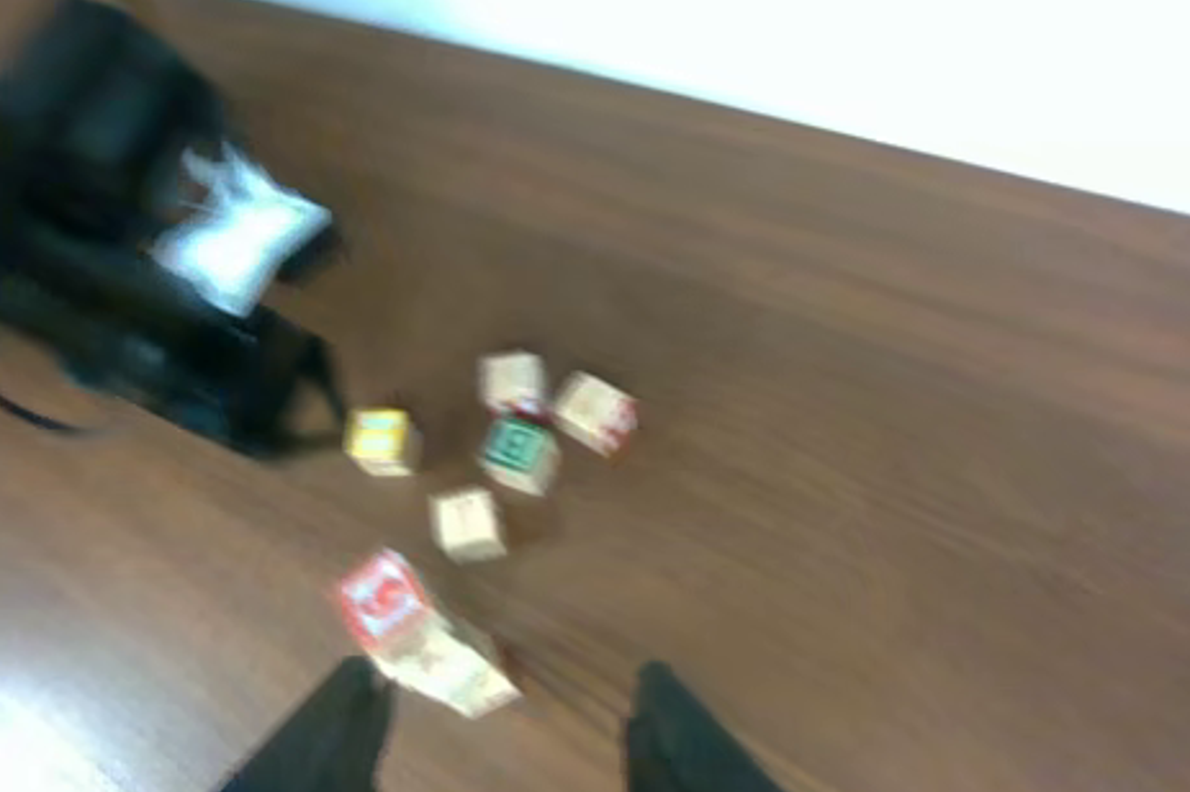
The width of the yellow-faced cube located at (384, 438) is 4.4 cm.
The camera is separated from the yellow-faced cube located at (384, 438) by 50.0 cm.
